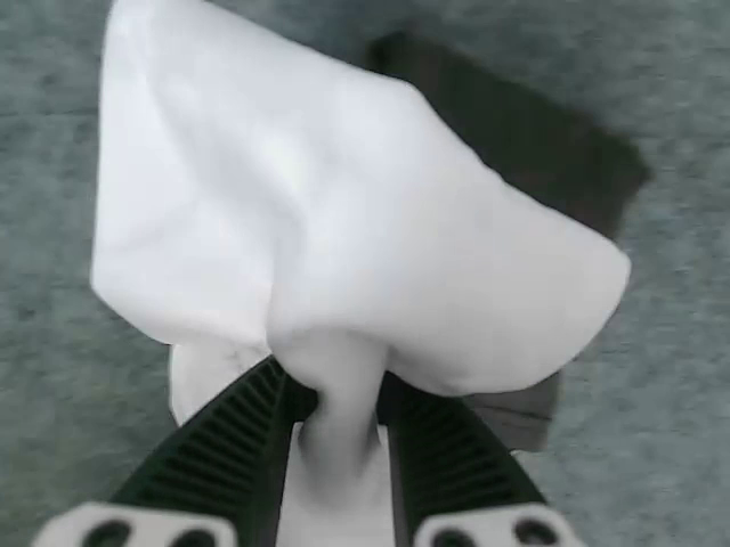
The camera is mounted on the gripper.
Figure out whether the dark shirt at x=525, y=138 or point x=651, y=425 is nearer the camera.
dark shirt at x=525, y=138

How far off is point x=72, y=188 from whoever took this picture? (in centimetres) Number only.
22.9

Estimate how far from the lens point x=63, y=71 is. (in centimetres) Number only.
22.1

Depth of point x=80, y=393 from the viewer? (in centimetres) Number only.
24.3

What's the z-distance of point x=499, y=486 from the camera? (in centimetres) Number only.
8.5

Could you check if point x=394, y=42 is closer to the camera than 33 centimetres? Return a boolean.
True

